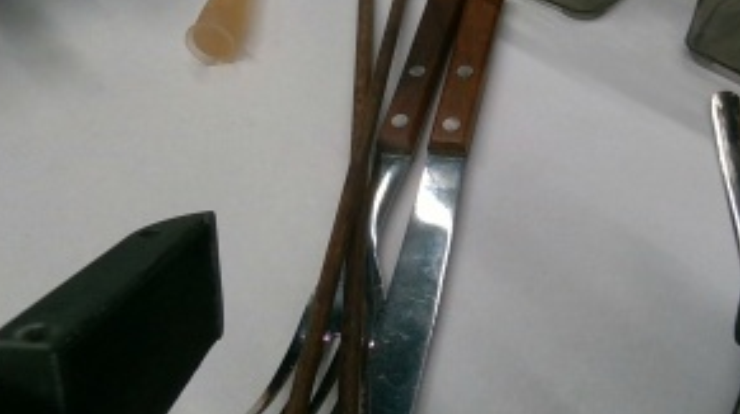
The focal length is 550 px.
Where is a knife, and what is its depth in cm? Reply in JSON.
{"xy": [397, 349], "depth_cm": 14.6}
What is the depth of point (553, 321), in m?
0.15
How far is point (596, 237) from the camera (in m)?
0.16
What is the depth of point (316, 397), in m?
0.14
